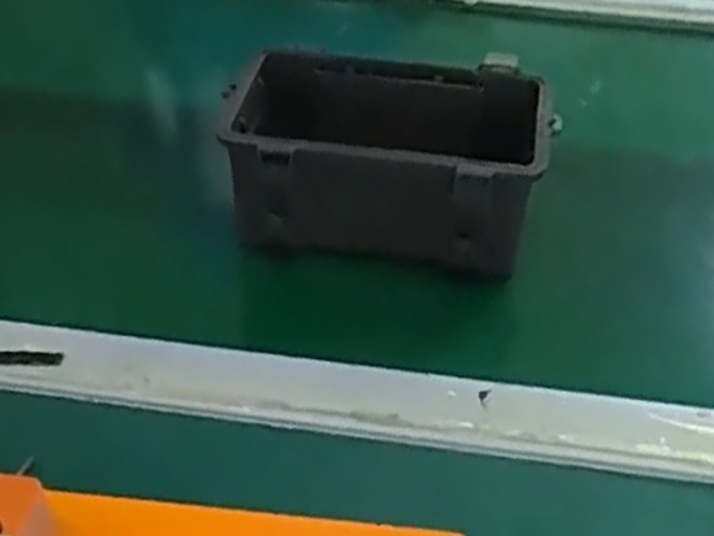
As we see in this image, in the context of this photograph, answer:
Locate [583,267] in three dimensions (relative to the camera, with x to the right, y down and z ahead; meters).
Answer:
(0.148, -0.001, 0.602)

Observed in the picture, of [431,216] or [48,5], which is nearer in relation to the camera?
[431,216]

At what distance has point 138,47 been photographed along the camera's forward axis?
859 millimetres

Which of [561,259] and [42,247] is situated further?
[42,247]

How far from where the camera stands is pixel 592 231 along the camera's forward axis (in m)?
0.599

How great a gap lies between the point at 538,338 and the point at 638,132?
7.35 inches

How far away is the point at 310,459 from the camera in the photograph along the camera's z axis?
1.462ft

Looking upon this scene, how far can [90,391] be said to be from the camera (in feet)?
1.489

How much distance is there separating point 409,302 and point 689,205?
22.2 centimetres

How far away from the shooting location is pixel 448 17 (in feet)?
2.597

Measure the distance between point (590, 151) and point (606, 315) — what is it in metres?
0.109

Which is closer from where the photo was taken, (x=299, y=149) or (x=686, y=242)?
(x=299, y=149)

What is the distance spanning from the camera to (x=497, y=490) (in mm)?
428

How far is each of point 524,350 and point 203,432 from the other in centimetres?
24.0

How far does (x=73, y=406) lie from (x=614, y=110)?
434 mm

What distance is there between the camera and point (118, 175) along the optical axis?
2.199ft

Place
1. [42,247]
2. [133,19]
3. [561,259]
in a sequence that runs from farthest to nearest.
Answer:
[133,19], [42,247], [561,259]

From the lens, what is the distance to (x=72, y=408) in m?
0.458

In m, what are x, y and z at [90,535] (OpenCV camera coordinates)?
(-0.092, 0.092, 0.322)

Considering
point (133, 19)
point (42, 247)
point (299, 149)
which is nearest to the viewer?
point (299, 149)

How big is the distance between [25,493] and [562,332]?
1.296 ft

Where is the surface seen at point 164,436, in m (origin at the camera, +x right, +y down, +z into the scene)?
(-0.094, 0.082, 0.455)

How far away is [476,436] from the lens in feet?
1.432
